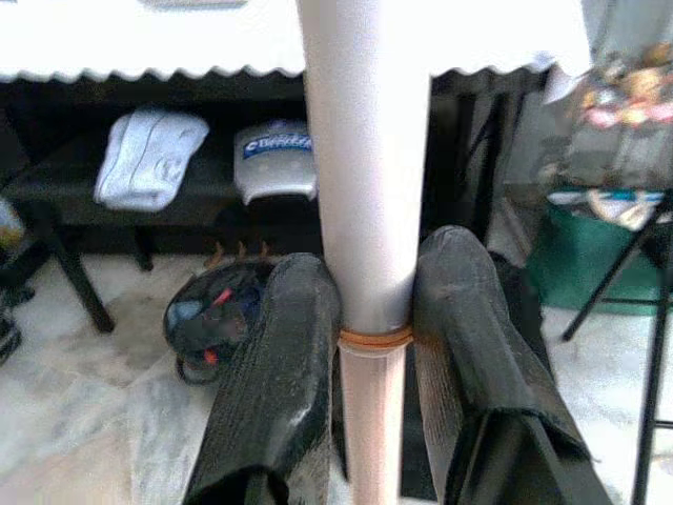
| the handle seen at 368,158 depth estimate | 3 in |
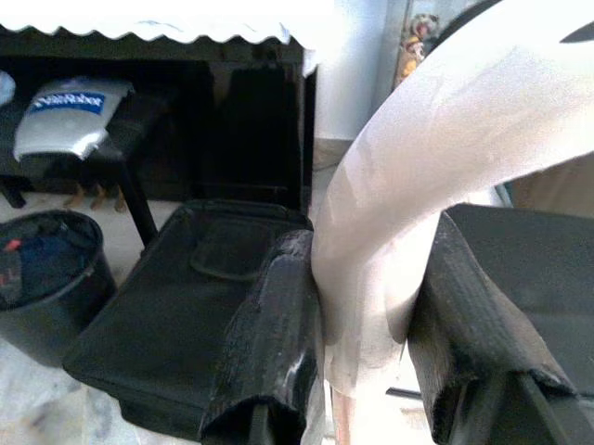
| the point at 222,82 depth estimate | 33 in |
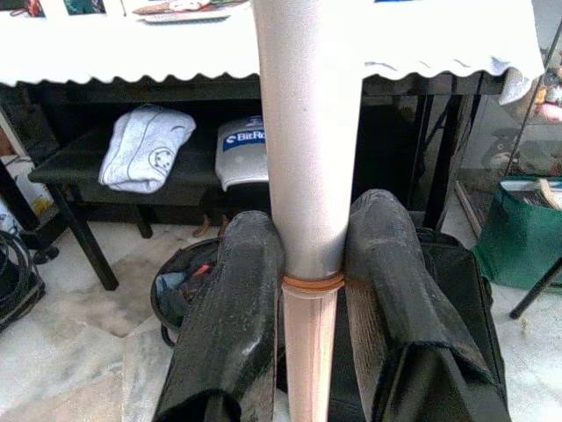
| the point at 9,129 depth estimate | 49 in |
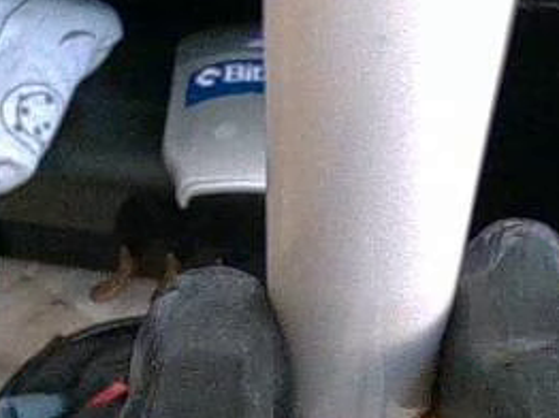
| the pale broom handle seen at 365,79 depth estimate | 3 in |
